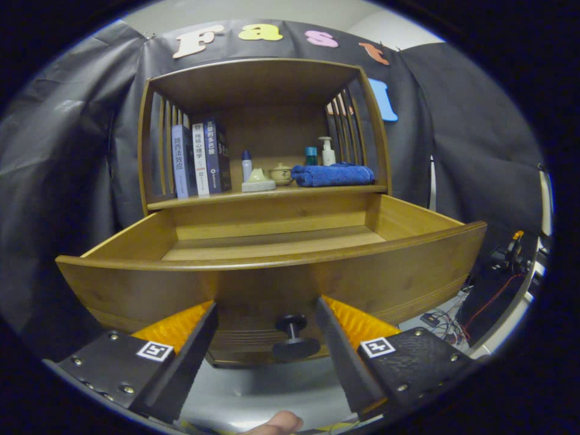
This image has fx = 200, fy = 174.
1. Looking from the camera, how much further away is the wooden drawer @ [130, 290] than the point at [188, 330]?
0.033 meters
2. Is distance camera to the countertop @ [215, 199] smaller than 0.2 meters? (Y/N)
N
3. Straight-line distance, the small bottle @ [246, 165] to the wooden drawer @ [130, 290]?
0.542 meters
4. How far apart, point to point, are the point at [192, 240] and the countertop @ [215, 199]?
0.165 meters
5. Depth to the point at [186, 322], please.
0.095 meters
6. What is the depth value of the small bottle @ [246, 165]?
0.594 meters
